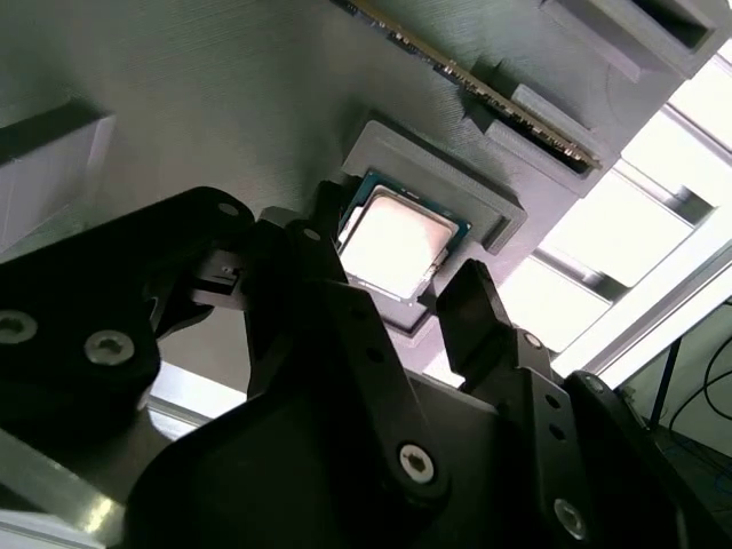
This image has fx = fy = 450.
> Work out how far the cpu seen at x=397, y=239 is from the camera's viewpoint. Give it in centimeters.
I'd say 14.5 cm.
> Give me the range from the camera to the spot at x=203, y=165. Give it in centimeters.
Close to 14.6 cm.
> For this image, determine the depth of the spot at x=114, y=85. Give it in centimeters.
The spot at x=114, y=85 sits about 13.3 cm away.
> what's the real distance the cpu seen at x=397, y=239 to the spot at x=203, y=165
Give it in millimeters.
That's roughly 67 mm.
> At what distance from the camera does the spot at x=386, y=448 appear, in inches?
The depth is 2.4 in.
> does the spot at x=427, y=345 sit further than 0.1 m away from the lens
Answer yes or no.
yes
